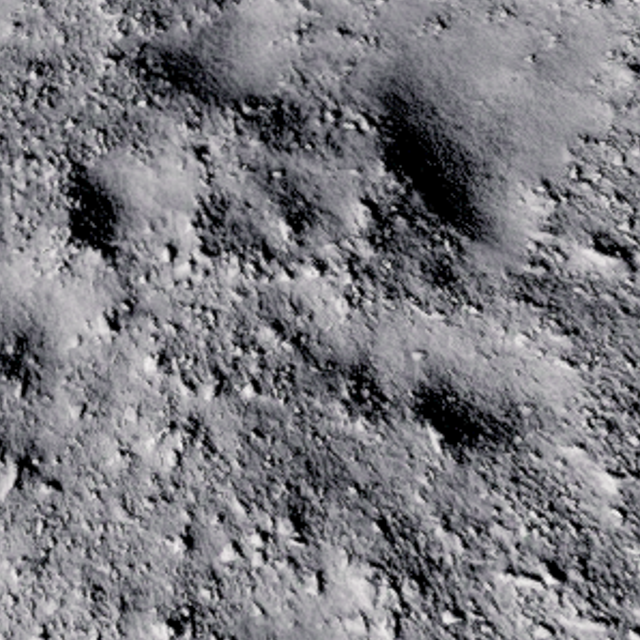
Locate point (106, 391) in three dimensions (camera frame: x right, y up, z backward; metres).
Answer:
(-1.12, -0.37, -3.48)

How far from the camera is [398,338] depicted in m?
3.49

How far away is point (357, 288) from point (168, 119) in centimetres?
170

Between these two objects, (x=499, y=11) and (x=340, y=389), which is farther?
(x=499, y=11)

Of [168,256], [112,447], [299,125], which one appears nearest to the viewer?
[112,447]

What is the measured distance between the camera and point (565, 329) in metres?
3.46

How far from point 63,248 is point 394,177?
194 cm

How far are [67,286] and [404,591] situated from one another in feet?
7.52

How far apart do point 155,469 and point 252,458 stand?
0.47 metres

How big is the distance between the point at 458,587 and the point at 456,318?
46.4 inches

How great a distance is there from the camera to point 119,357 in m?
3.55

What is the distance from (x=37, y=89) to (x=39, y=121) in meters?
0.32

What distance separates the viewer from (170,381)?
11.4 ft

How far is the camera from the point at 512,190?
378cm

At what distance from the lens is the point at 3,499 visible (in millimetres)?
3277

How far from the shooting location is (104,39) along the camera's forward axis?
15.0 ft

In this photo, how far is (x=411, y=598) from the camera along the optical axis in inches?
119

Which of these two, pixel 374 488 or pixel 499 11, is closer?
pixel 374 488

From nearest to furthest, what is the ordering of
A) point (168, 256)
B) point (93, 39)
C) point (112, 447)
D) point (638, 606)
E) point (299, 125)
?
point (638, 606), point (112, 447), point (168, 256), point (299, 125), point (93, 39)

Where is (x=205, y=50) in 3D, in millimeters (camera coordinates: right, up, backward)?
(-780, 1819, -4429)

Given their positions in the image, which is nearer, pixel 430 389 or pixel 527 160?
pixel 430 389

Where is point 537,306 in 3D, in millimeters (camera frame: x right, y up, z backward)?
(971, 85, -3512)

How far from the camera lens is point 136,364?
139 inches
